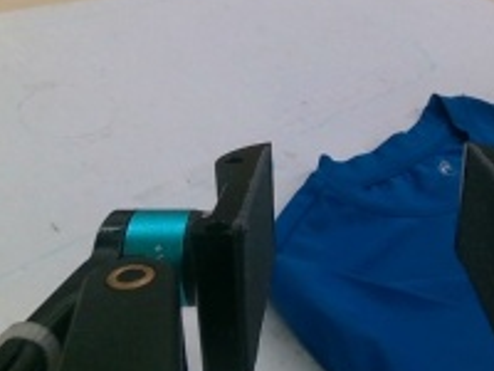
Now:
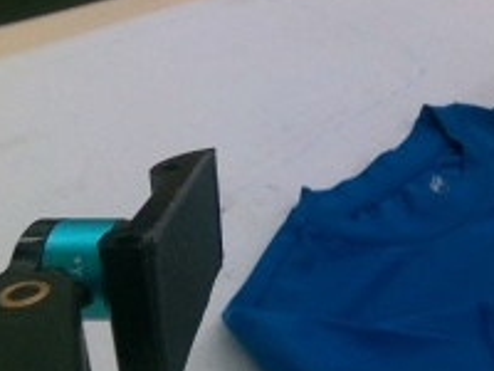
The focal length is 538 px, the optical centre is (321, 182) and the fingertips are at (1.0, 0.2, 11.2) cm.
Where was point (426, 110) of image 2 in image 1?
[435, 99]
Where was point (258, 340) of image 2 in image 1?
[278, 282]
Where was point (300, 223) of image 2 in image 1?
[318, 186]
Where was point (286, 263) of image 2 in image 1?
[304, 220]
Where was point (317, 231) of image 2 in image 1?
[333, 195]
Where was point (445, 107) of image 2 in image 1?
[452, 98]
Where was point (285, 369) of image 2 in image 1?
[305, 309]
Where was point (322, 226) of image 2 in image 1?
[338, 191]
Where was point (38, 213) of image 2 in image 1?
[67, 154]
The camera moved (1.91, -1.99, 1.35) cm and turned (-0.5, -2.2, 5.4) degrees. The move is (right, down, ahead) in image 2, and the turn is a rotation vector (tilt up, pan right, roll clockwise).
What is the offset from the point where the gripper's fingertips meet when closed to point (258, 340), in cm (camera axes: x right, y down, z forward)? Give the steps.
Same point in image 1: (278, 282)
Lens distortion: small
With the camera's turn undone = (278, 282) rotated by (0.5, 2.2, -5.4) degrees = (308, 280)
Disparity in y = 280 - 340 = -60 px
Pixels from centre = 280 - 182 = 98 px
Depth = (focal length × move down - pixels from centre × move ahead) / disparity = (538 × (-1.99) - 98 × 1.35) / (-60) = (-1070.62 - 132.3) / (-60) = -1202.92 / (-60) = 20.0 cm
Right of the camera = (x - centre x) × depth / focal length = (258 - 321) × 20.0 / 538 = -2.3 cm
Down from the camera = (y - centre y) × depth / focal length = (340 - 182) × 20.0 / 538 = 5.9 cm
Offset = (right, down, depth) - fingertips = (-2.3, 5.9, 20.0) - (1.0, 0.2, 11.2) = (-3.3, 5.7, 8.8) cm
Is that point where the fingertips would close? no
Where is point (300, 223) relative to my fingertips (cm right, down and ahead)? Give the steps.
Same point in image 1: (318, 186)
Lens distortion: small
With the camera's turn undone = (318, 186) rotated by (0.5, 2.2, -5.4) degrees = (339, 181)
Disparity in y = 181 - 223 = -42 px
Pixels from centre = 181 - 182 = -1 px
Depth = (focal length × move down - pixels from centre × move ahead) / disparity = (538 × (-1.99) - (-1) × 1.35) / (-42) = (-1070.62 - (-1.35)) / (-42) = -1069.27 / (-42) = 25.5 cm
Right of the camera = (x - centre x) × depth / focal length = (300 - 321) × 25.5 / 538 = -1.0 cm
Down from the camera = (y - centre y) × depth / focal length = (223 - 182) × 25.5 / 538 = 1.9 cm
Offset = (right, down, depth) - fingertips = (-1.0, 1.9, 25.5) - (1.0, 0.2, 11.2) = (-2.0, 1.7, 14.3) cm
Is that point where the fingertips would close? no
